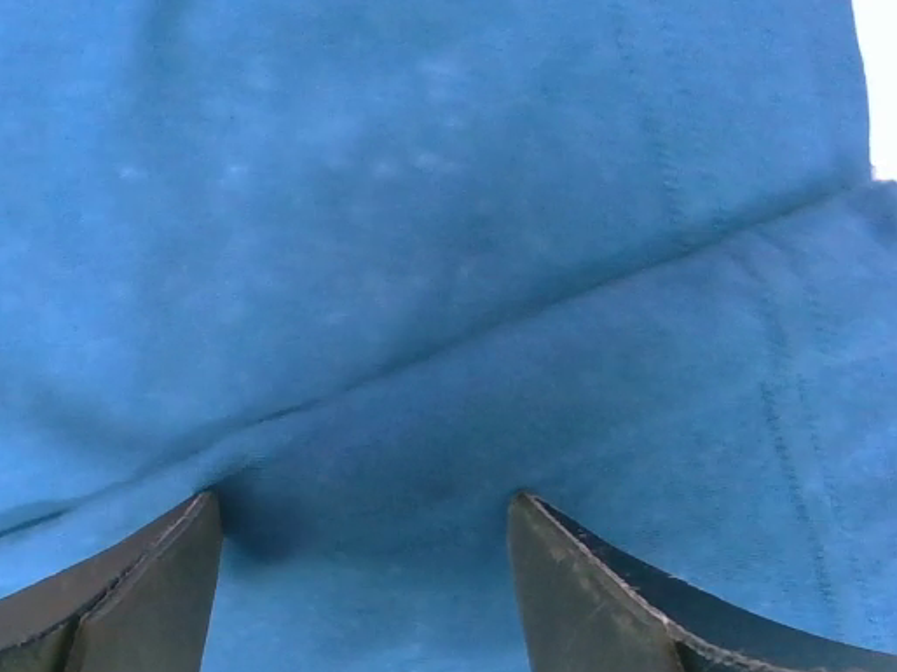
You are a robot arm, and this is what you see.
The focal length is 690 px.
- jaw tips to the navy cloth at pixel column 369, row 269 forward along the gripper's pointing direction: 3 cm
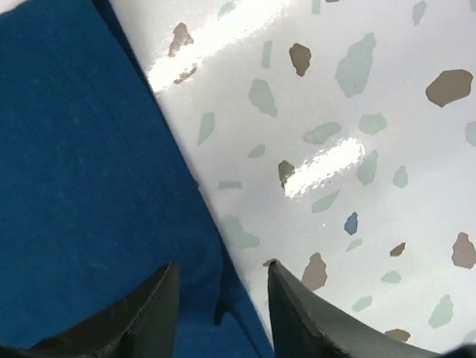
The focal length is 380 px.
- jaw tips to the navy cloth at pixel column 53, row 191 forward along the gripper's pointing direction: 4 cm
